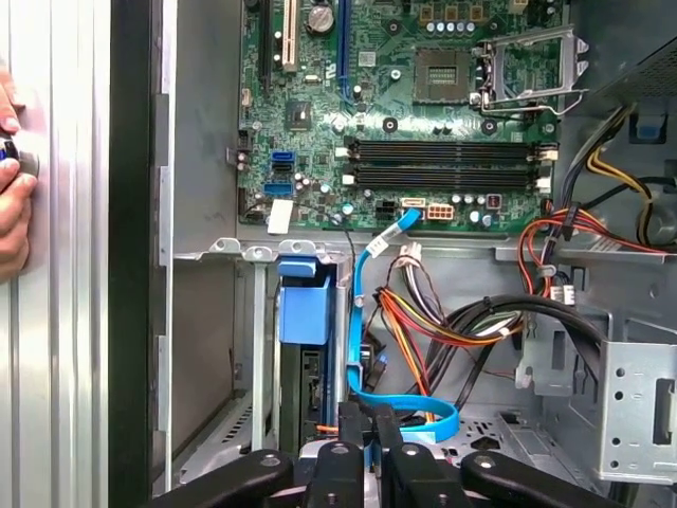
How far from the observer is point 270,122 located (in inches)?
12.97

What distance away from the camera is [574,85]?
28.3 centimetres

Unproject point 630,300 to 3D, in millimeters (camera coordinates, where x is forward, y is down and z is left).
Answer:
(214, 21, -151)

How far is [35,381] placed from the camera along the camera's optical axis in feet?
1.239

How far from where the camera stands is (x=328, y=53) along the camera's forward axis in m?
0.324

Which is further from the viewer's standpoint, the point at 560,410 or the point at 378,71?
the point at 378,71

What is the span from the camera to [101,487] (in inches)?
14.90

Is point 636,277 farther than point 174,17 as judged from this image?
Yes

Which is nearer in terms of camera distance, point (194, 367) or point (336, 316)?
point (336, 316)

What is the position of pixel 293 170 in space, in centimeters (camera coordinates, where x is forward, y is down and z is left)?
(32.7, -6.9, 3.5)

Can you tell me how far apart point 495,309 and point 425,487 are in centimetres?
20.7

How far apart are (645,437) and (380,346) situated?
19.0cm

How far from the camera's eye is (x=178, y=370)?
0.784ft

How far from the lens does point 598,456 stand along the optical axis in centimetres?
18.0

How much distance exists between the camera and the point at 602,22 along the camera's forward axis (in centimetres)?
26.5

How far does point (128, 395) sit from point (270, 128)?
0.222 meters

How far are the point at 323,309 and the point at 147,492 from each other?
0.114 metres

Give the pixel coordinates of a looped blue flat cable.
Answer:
[357, 319]
